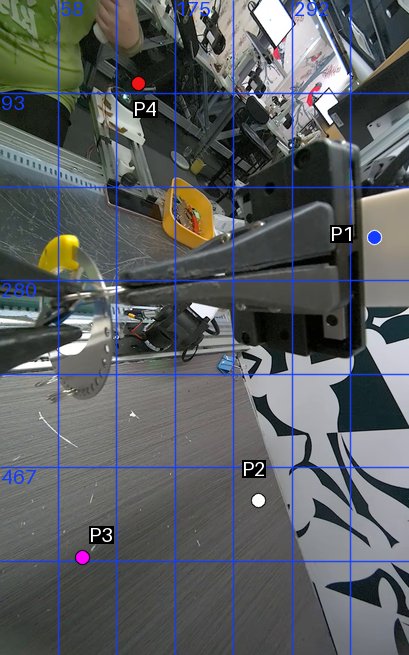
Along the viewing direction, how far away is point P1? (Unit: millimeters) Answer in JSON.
{"answer_mm": 106}
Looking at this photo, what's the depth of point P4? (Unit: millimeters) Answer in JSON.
{"answer_mm": 695}
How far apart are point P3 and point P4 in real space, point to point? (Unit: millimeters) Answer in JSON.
{"answer_mm": 1100}
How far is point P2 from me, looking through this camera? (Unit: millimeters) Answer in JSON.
{"answer_mm": 515}
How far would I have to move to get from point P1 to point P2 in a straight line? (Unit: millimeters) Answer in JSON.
{"answer_mm": 616}
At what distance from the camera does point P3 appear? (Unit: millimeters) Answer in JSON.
{"answer_mm": 314}
